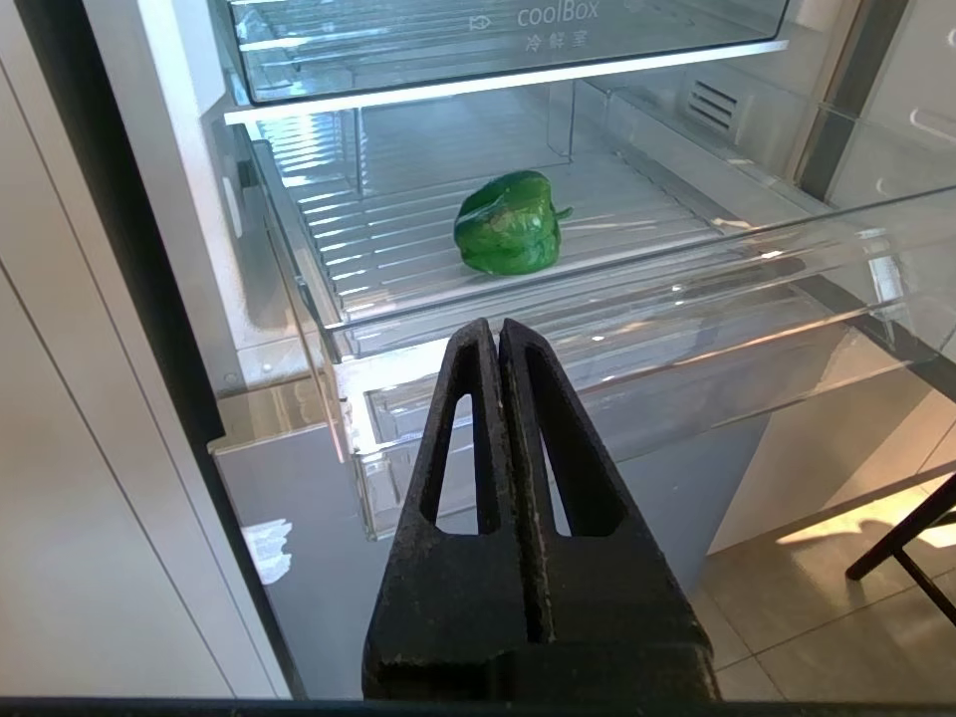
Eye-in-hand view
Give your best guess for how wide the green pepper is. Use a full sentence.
The width of the green pepper is 8.4 centimetres.

